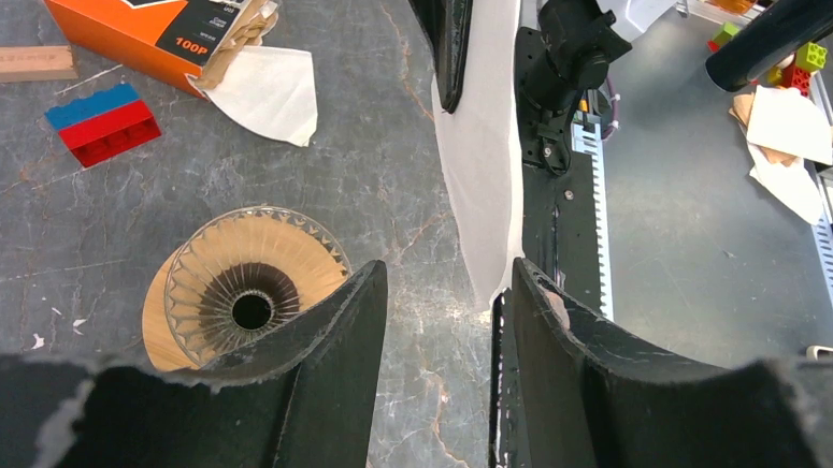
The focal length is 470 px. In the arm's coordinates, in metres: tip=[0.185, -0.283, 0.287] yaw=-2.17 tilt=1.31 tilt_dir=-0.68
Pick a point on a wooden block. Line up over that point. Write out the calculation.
Wooden block: at (39, 62)
Going straight down, the gripper lands at: (361, 363)
Offset right in the image ≈ -0.287 m
Offset up in the image ≈ 0.231 m
Image right, in the arm's axes = (cos(yaw), sin(yaw)) = (cos(-2.17), sin(-2.17)) = (-0.564, -0.826)
Image up, in the arm's axes = (-sin(yaw), cos(yaw)) = (0.826, -0.564)
Move = offset right × image right + offset up × image up = -0.287 × (-0.564, -0.826) + 0.231 × (0.826, -0.564) = (0.353, 0.107) m
Target = tip + move = (0.185, -0.283) + (0.353, 0.107) = (0.538, -0.176) m
Distance to move = √(0.353² + 0.107²) = 0.369 m
Lined up to begin with (within 0.02 m)? 0.369 ≥ 0.02, so no
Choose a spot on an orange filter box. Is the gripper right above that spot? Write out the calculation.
Orange filter box: at (159, 9)
Going straight down, the gripper lands at: (361, 363)
Offset right in the image ≈ -0.199 m
Offset up in the image ≈ 0.278 m
Image right, in the arm's axes = (cos(yaw), sin(yaw)) = (cos(-2.17), sin(-2.17)) = (-0.564, -0.826)
Image up, in the arm's axes = (-sin(yaw), cos(yaw)) = (0.826, -0.564)
Move = offset right × image right + offset up × image up = -0.199 × (-0.564, -0.826) + 0.278 × (0.826, -0.564) = (0.342, 0.008) m
Target = tip + move = (0.185, -0.283) + (0.342, 0.008) = (0.527, -0.275) m
Distance to move = √(0.342² + 0.008²) = 0.342 m
Lined up (within 0.02 m)? 0.342 ≥ 0.02, so no
